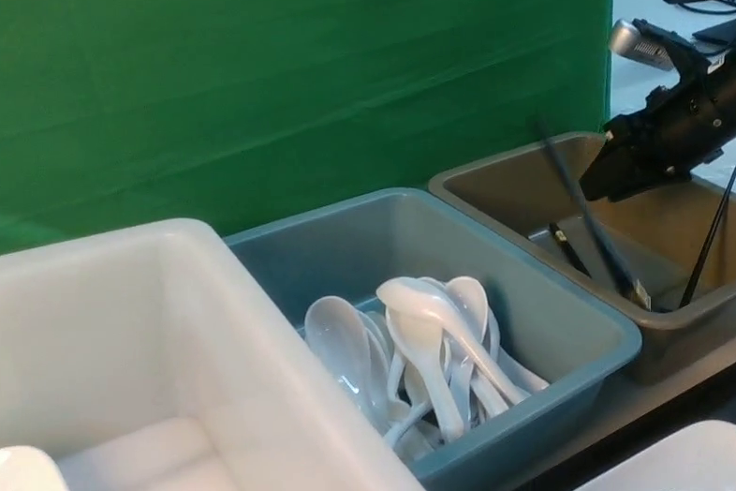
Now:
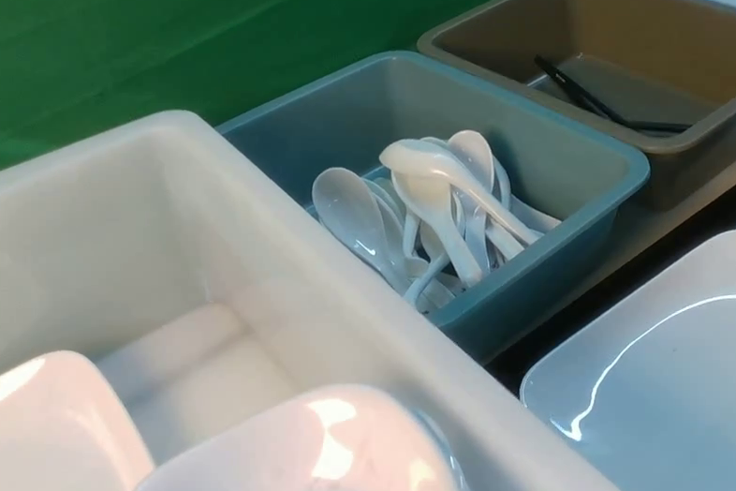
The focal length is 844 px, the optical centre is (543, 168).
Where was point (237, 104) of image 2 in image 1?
[248, 219]
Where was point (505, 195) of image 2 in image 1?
[494, 347]
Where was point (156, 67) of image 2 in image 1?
[178, 174]
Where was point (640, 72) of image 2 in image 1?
[637, 242]
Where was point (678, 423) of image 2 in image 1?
out of view
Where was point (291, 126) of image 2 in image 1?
[295, 247]
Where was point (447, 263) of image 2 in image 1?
[429, 411]
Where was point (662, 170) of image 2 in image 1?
[652, 345]
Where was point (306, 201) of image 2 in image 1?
[300, 327]
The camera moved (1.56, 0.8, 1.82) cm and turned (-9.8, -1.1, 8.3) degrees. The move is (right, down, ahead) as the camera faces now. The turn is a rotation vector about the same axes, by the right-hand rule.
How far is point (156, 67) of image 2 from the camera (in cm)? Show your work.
Same point in image 1: (178, 174)
Lens distortion: small
Corrected for the turn = (178, 174) rotated by (9.8, 1.1, -8.3) degrees = (188, 81)
Shift in x = 188 - 156 = 32 px
Pixels from centre = 188 - 543 = -355 px
Depth = (focal length × move right - pixels from centre × move ahead) / shift = (844 × 1.56 - (-355) × 1.82) / 32 = (1316.64 - (-646.1)) / 32 = 1962.74 / 32 = 61.3 cm
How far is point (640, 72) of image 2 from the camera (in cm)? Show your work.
Same point in image 1: (637, 242)
Lens distortion: small
Corrected for the turn = (637, 242) rotated by (9.8, 1.1, -8.3) degrees = (653, 82)
Shift in x = 653 - 640 = 13 px
Pixels from centre = 653 - 543 = 110 px
Depth = (focal length × move right - pixels from centre × move ahead) / shift = (844 × 1.56 - 110 × 1.82) / 13 = (1316.64 - 200.2) / 13 = 1116.44 / 13 = 85.9 cm
